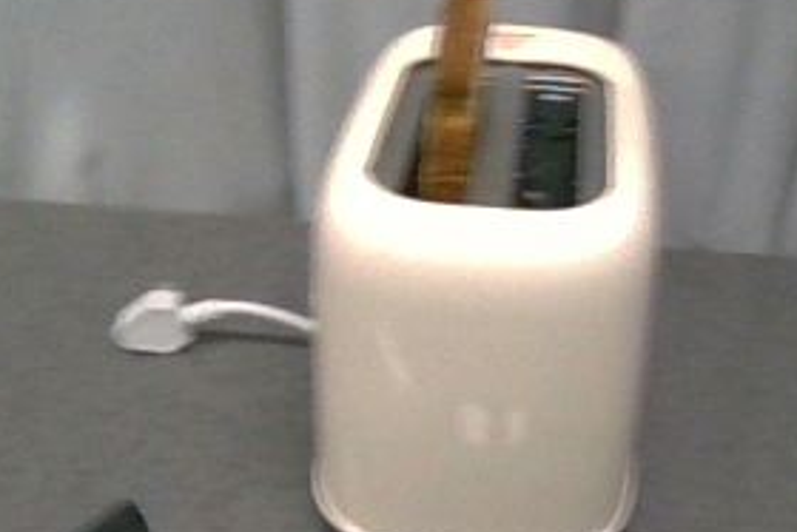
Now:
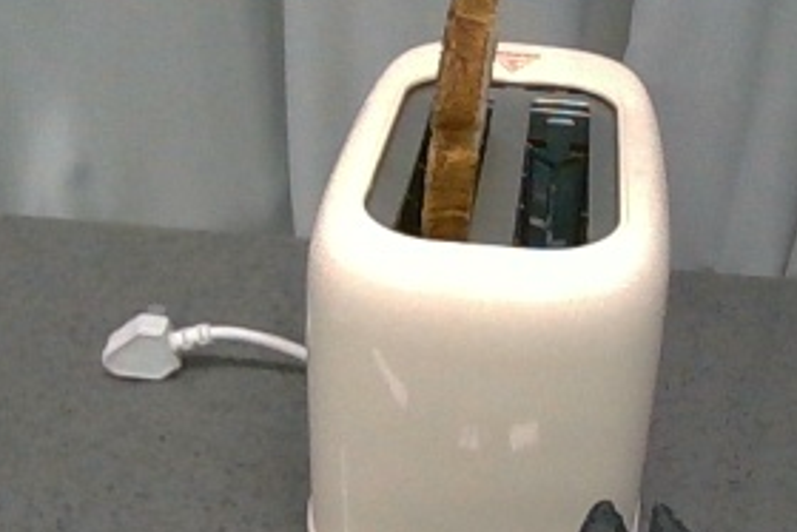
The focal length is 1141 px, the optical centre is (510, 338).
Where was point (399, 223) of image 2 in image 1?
[399, 188]
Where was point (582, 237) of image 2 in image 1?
[574, 200]
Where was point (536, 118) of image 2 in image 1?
[530, 94]
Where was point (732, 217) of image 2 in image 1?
[724, 196]
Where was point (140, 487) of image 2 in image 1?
[153, 453]
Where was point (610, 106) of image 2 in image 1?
[602, 82]
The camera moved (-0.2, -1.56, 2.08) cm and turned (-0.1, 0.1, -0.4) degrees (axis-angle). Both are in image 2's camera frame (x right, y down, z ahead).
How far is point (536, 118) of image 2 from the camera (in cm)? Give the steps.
Match in image 1: (530, 94)
Lens distortion: small
With the camera's turn undone = (530, 94) rotated by (0.1, -0.1, 0.4) degrees = (530, 92)
Shift in y = 92 − 118 = -26 px
Pixels from centre = 92 − 338 = -246 px
Depth = (focal length × move down − pixels from centre × move ahead) / shift = (1141 × (-1.56) − (-246) × 2.08) / (-26) = (-1779.96 − (-511.68)) / (-26) = -1268.28 / (-26) = 48.8 cm
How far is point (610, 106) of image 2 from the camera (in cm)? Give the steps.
Match in image 1: (602, 82)
Lens distortion: small
With the camera's turn undone = (602, 82) rotated by (0.1, -0.1, 0.4) degrees = (602, 81)
Shift in y = 81 − 106 = -25 px
Pixels from centre = 81 − 338 = -257 px
Depth = (focal length × move down − pixels from centre × move ahead) / shift = (1141 × (-1.56) − (-257) × 2.08) / (-25) = (-1779.96 − (-534.56)) / (-25) = -1245.4 / (-25) = 49.8 cm
